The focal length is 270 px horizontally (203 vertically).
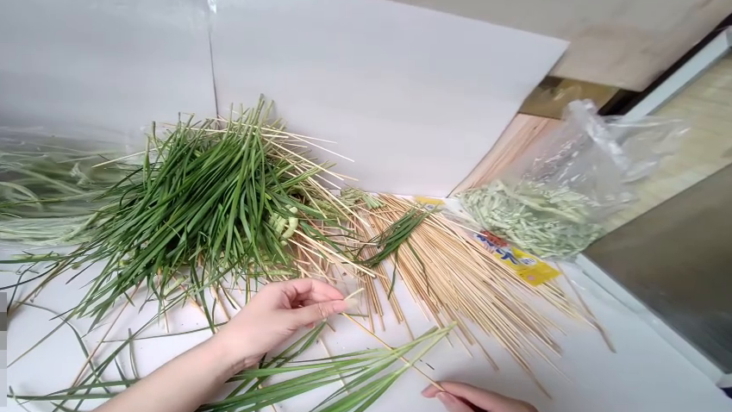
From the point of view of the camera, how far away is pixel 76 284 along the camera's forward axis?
24.7cm

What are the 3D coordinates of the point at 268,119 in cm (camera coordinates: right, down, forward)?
(-16.4, -18.6, 48.3)

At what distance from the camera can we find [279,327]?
0.633 feet

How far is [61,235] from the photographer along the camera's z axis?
11.61 inches

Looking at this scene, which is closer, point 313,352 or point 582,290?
point 313,352

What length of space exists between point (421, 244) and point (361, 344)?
26.2cm

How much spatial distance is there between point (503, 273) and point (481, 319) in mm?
132

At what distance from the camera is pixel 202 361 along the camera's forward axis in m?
0.157

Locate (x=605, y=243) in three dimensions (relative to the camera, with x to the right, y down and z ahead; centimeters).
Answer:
(43.8, 10.3, 59.5)

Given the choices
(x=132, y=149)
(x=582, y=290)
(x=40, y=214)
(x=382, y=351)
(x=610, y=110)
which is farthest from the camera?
(x=610, y=110)

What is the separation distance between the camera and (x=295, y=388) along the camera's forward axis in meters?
0.208

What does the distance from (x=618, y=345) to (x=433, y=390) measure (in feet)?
1.079

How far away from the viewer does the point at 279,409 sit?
8.00 inches

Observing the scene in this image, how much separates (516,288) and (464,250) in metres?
0.109

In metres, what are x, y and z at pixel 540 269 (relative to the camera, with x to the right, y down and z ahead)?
(0.303, 0.154, 0.528)

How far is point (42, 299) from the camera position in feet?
0.743

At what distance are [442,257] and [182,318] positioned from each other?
1.328 feet

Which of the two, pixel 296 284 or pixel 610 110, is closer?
pixel 296 284

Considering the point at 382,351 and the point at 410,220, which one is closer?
the point at 382,351

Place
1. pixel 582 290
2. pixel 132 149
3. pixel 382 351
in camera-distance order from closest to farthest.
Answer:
pixel 382 351
pixel 132 149
pixel 582 290

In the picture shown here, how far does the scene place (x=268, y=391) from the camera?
200mm

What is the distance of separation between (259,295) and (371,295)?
0.631ft

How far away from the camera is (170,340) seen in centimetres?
22.5
